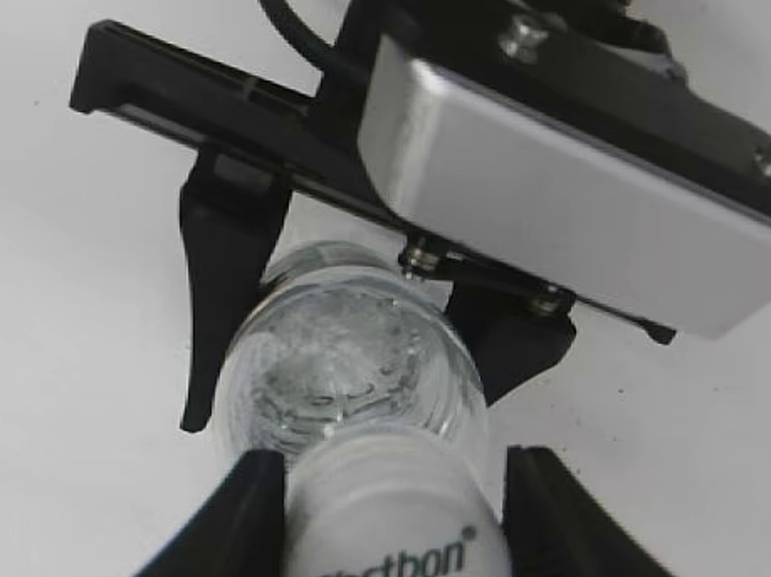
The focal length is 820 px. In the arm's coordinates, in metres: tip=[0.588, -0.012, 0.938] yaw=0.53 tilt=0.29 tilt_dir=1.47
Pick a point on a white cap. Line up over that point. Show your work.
White cap: pixel (397, 566)
Spot straight below the gripper: (399, 515)
Offset right in the image ≈ -0.002 m
Offset up in the image ≈ -0.003 m
Image right, in the arm's axes = (cos(yaw), sin(yaw)) = (cos(0.53), sin(0.53)) = (0.863, 0.506)
Image up, in the arm's axes = (-sin(yaw), cos(yaw)) = (-0.506, 0.863)
Move = offset right × image right + offset up × image up = -0.002 × (0.863, 0.506) + (-0.003) × (-0.506, 0.863) = (0.000, -0.004) m
New position = tip + move = (0.588, -0.012) + (0.000, -0.004) = (0.588, -0.016) m
Distance to move = √(0.000² + (-0.004)²) = 0.004 m
Lined up before moving (within 0.02 m)? 0.004 < 0.02, so yes
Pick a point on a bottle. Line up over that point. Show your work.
Bottle: pixel (348, 374)
Spot straight below the gripper: (399, 515)
Offset right in the image ≈ 0.001 m
Offset up in the image ≈ 0.009 m
Image right, in the arm's axes = (cos(yaw), sin(yaw)) = (cos(0.53), sin(0.53)) = (0.863, 0.506)
Image up, in the arm's axes = (-sin(yaw), cos(yaw)) = (-0.506, 0.863)
Move = offset right × image right + offset up × image up = 0.001 × (0.863, 0.506) + 0.009 × (-0.506, 0.863) = (-0.004, 0.008) m
New position = tip + move = (0.588, -0.012) + (-0.004, 0.008) = (0.584, -0.004) m
Distance to move = √((-0.004)² + 0.008²) = 0.009 m
Lined up before moving (within 0.02 m)? 0.009 < 0.02, so yes
